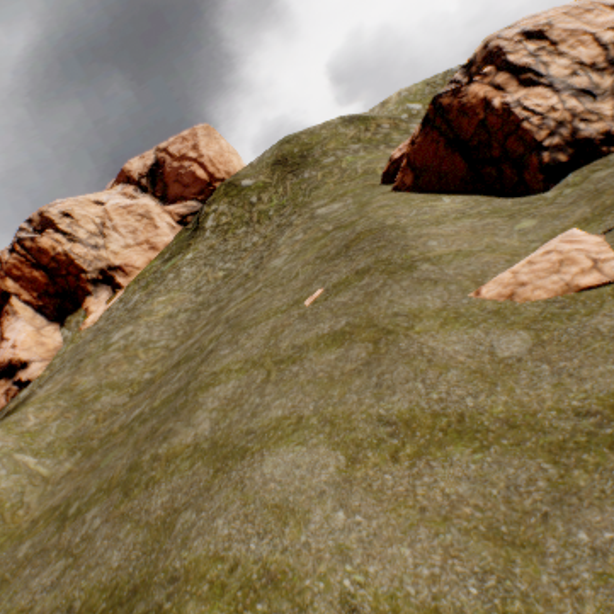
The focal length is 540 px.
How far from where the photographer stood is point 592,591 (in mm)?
6560

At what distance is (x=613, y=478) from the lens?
7512 millimetres

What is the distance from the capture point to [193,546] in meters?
9.62

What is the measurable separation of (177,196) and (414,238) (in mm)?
36782

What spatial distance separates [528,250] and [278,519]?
28.9 ft

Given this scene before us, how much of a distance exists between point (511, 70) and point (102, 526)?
19893mm

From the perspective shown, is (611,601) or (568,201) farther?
(568,201)

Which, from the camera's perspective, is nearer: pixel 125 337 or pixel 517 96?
pixel 517 96

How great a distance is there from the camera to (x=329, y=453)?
402 inches

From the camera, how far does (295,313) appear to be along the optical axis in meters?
17.2

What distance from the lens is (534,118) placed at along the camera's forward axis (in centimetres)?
1795

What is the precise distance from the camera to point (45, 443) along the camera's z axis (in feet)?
69.7

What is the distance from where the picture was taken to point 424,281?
47.2ft

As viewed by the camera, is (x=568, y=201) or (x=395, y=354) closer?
(x=395, y=354)

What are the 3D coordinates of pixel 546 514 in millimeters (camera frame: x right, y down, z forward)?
(2977, 2515, 7631)

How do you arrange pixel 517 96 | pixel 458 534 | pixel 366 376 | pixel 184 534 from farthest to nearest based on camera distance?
1. pixel 517 96
2. pixel 366 376
3. pixel 184 534
4. pixel 458 534

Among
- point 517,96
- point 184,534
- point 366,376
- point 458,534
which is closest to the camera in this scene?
point 458,534

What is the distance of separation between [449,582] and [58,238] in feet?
149

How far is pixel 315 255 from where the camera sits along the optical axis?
21.8 meters

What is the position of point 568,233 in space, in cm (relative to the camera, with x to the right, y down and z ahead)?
(619, -184, 1331)

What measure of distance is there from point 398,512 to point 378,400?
2.65 m

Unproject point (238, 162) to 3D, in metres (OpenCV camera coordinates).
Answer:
(-6.77, -14.30, 51.44)

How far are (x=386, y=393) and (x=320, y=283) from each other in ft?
26.2
